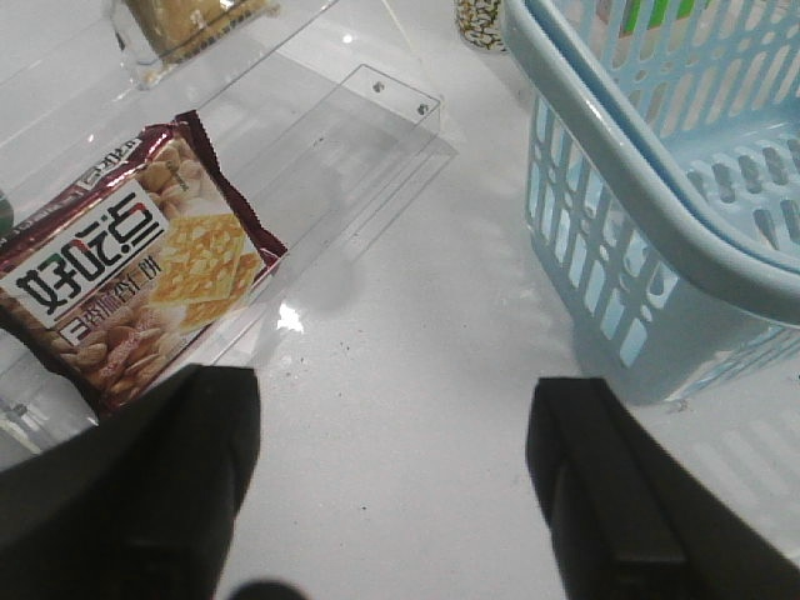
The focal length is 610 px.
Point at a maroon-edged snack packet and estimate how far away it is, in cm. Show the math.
Pixel: (151, 246)
Opposite edges: (29, 348), (234, 188)
Apparent size = √((234 - 29)² + (348 - 188)²) = 260 px
Actual size ≈ 13.6 cm
Distance = focal length · actual size / apparent size = 610 · 13.6 / 260 = 31.9 cm
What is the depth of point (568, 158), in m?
0.32
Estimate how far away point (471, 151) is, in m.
0.48
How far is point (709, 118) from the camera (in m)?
0.45
